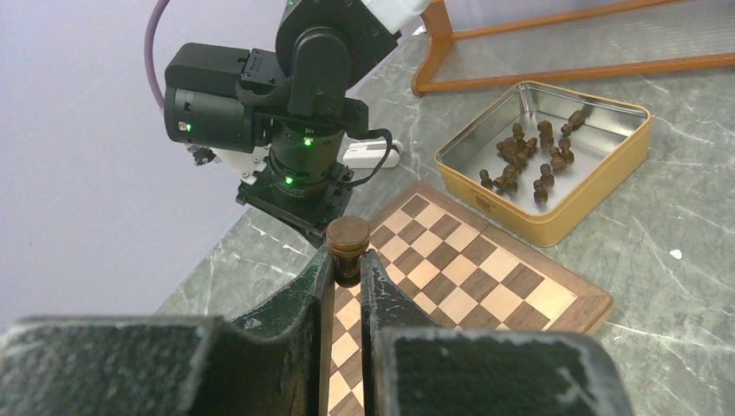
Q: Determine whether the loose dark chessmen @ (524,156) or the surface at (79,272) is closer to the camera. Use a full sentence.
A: In the comparison between the loose dark chessmen @ (524,156) and the surface at (79,272), the closer to the camera is the loose dark chessmen @ (524,156).
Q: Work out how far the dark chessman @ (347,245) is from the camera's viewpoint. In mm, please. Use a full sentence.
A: The distance from the camera to the dark chessman @ (347,245) comes out to 128 mm.
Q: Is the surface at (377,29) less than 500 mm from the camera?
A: yes
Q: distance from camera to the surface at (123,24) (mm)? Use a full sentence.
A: The depth of the surface at (123,24) is 521 mm.
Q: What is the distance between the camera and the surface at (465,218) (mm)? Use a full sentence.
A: In camera coordinates, the surface at (465,218) has a depth of 452 mm.
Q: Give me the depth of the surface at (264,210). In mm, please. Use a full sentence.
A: The z-distance from the camera to the surface at (264,210) is 367 mm.
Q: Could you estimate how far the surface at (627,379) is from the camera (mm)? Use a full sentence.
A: The distance from the camera to the surface at (627,379) comes out to 307 mm.
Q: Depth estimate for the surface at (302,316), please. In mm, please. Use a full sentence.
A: The distance from the camera to the surface at (302,316) is 79 mm.
